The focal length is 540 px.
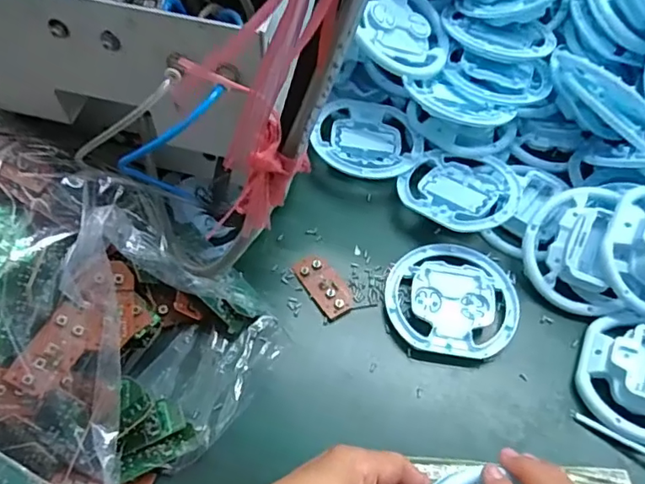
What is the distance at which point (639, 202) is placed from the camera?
450 millimetres

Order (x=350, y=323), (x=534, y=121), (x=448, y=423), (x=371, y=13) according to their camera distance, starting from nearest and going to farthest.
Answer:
1. (x=448, y=423)
2. (x=350, y=323)
3. (x=371, y=13)
4. (x=534, y=121)

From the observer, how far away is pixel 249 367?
1.317ft

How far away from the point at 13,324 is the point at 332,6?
0.29m

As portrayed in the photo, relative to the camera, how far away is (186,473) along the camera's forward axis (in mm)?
359

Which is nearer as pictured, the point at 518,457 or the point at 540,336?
the point at 518,457

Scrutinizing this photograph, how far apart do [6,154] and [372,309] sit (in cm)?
28.5

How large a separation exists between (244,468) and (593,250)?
317 mm

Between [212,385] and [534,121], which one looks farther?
[534,121]

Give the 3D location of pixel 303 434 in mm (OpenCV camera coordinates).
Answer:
(-14, 135, 369)

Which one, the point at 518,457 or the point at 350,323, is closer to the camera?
the point at 518,457

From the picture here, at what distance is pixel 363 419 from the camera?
382 mm

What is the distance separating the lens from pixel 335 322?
430 mm

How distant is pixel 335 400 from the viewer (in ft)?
1.27

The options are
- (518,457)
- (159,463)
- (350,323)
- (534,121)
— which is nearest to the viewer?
(518,457)

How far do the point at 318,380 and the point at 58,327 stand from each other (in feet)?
0.60

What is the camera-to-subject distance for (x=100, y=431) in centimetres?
33.9

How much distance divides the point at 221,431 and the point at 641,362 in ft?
1.02

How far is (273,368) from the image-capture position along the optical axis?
1.315ft

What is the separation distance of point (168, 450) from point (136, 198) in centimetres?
17.9

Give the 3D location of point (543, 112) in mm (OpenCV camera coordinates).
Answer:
(213, -123, 535)

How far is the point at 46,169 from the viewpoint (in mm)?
389

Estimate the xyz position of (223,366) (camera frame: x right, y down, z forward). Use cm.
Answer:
(-7.5, 9.5, 40.3)
